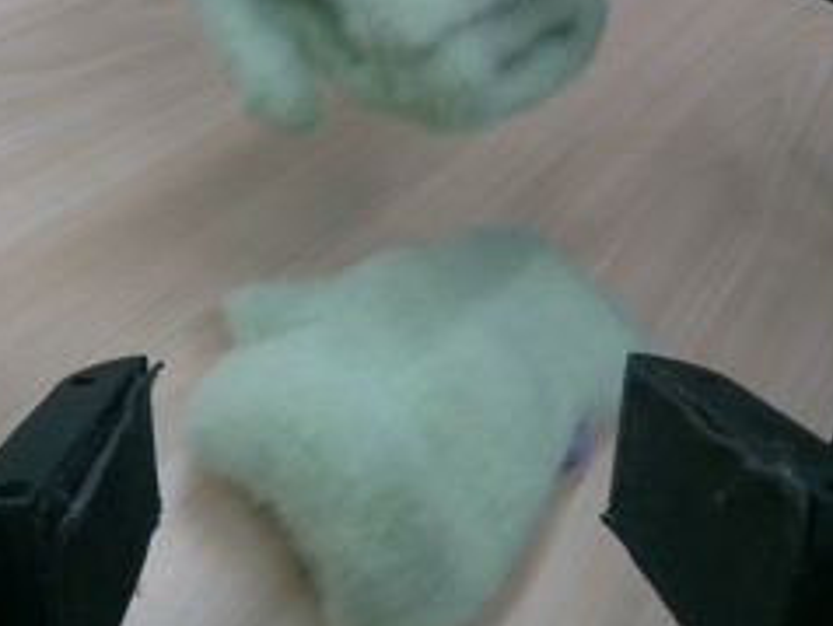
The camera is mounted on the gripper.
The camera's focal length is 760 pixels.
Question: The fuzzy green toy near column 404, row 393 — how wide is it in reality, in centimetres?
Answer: 8.2 cm

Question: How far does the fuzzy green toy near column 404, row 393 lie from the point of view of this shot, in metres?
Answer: 0.150 m

